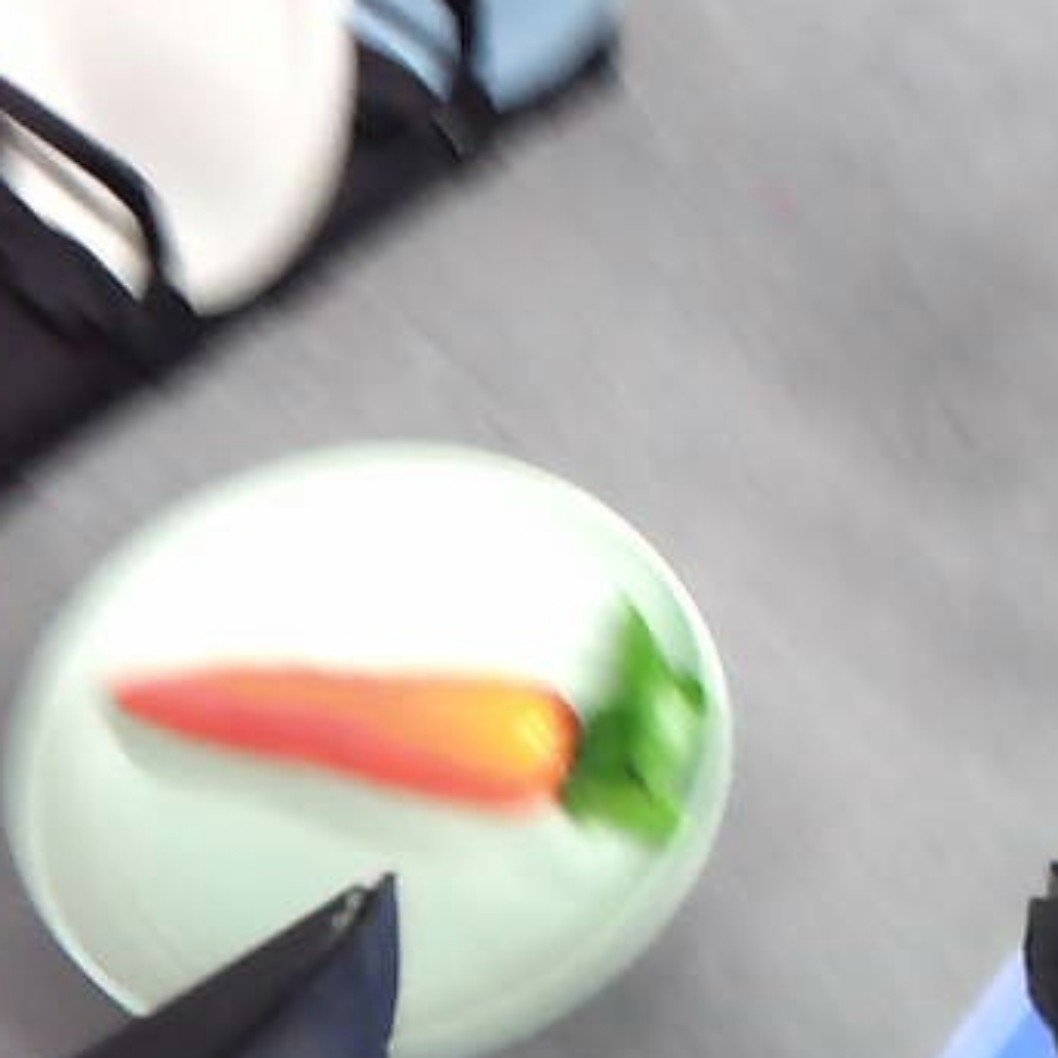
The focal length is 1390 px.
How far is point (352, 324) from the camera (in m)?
0.523
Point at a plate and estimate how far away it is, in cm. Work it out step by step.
Pixel: (167, 853)
Opposite edges: (31, 669), (718, 824)
Size in the image = √((718 - 31)² + (824 - 669)²) = 704 px
Physical size ≈ 22.4 cm
Distance from the camera = focal length · physical size / size in the image = 1390 · 22.4 / 704 = 44.2 cm
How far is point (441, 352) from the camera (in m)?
0.518
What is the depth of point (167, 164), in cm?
48.7
